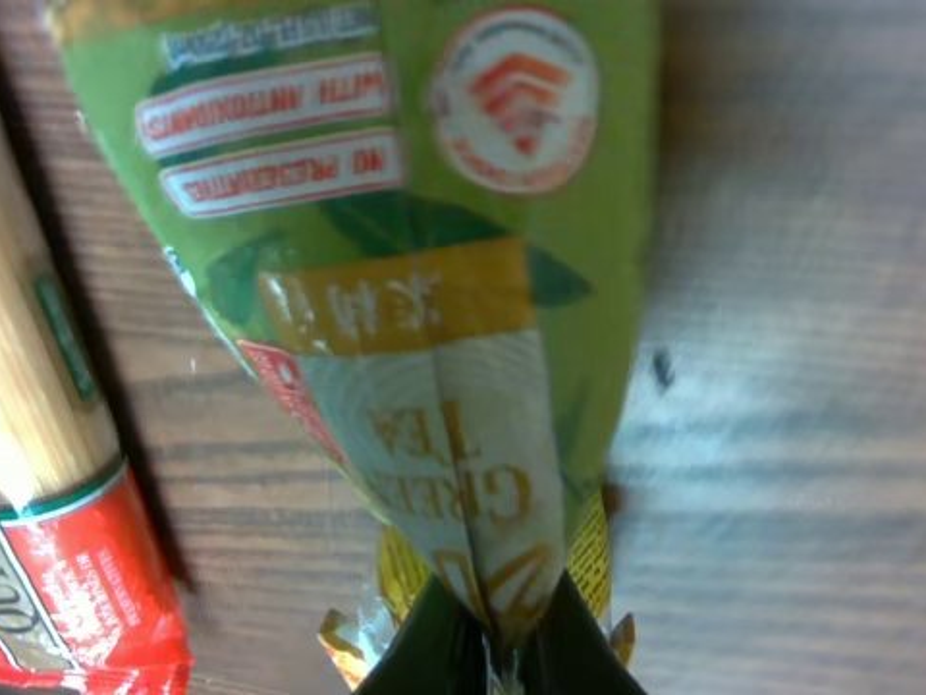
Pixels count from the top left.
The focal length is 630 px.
<question>Test item: indicate whether the packet at column 31, row 597 is located left or right of the gripper.</question>
<answer>Left</answer>
<question>What vertical correction in the tool frame aligns the tool tip with the packet at column 31, row 597 in mm? A rough figure will do.</question>
<answer>36 mm down</answer>
<question>How far forward until the jaws are level with the packet at column 31, row 597 in mm? A rough figure will do.</question>
<answer>28 mm</answer>
